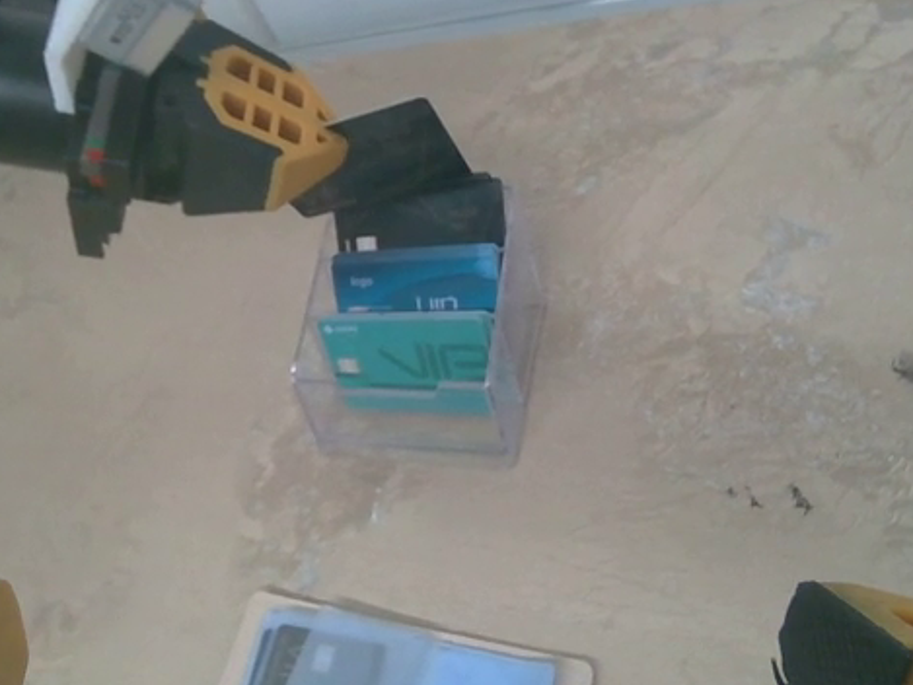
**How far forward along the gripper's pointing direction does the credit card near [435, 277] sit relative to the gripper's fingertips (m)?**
0.270 metres

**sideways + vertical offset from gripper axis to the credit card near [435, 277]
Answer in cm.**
right 1.3 centimetres, then down 6.4 centimetres

